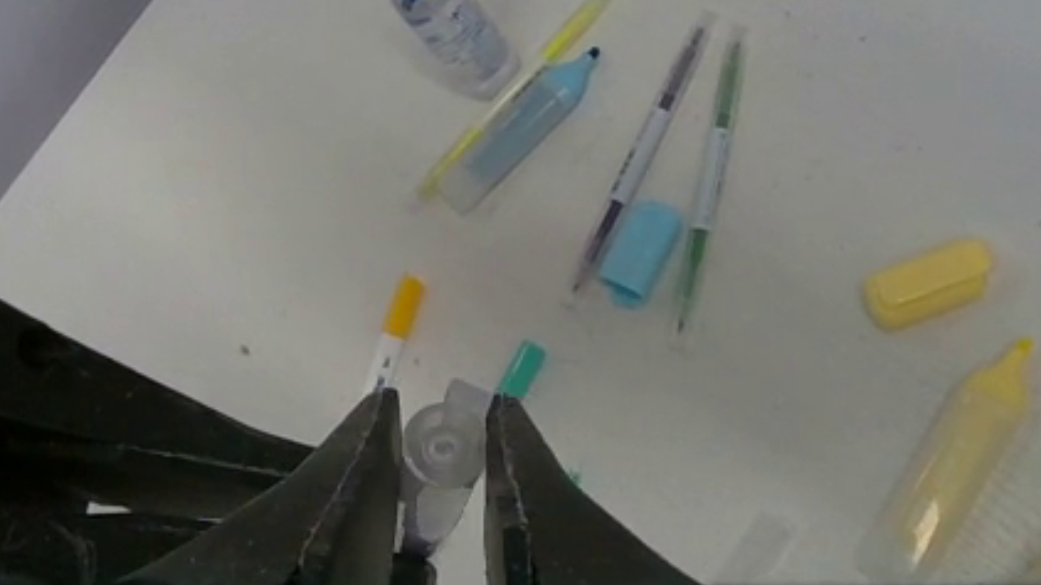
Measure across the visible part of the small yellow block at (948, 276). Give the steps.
True size: about 4.6 cm
Opposite edges: (870, 308), (991, 260)
Size in pixels = sqrt((991 - 870)^2 + (308 - 260)^2) = 130 px
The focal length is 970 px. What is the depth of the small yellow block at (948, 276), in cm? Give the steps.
Distance = focal length * true size / size in pixels = 970 * 4.6 / 130 = 34.3 cm
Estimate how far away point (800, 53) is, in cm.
43.1
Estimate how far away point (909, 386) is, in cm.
37.0
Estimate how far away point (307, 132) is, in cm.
54.3
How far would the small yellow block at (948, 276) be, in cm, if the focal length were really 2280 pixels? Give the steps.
Distance = focal length * true size / size in pixels = 2280 * 4.6 / 130 = 80.7 cm
